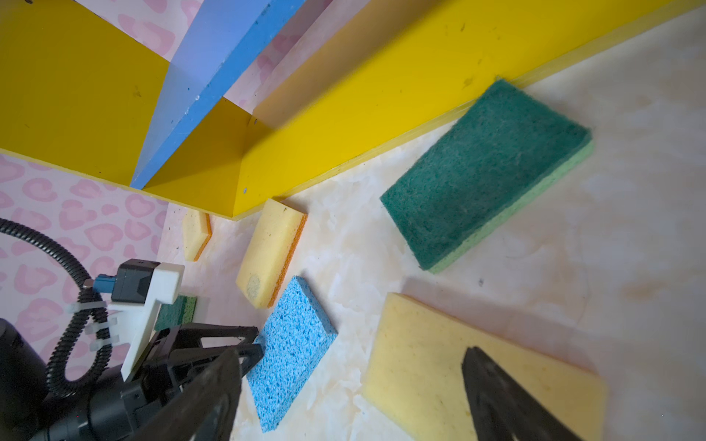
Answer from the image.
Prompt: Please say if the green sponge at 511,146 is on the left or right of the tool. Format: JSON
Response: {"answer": "right"}

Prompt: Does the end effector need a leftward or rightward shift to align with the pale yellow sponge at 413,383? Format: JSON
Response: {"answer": "right"}

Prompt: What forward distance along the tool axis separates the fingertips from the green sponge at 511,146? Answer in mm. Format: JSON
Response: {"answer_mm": 91}

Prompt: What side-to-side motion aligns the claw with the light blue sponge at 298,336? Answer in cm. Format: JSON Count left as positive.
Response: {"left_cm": 4.9}

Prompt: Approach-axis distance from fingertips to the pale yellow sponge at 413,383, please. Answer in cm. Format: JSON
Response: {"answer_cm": 3.2}

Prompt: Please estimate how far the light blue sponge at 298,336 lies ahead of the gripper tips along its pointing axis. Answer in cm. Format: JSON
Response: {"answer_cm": 10.4}

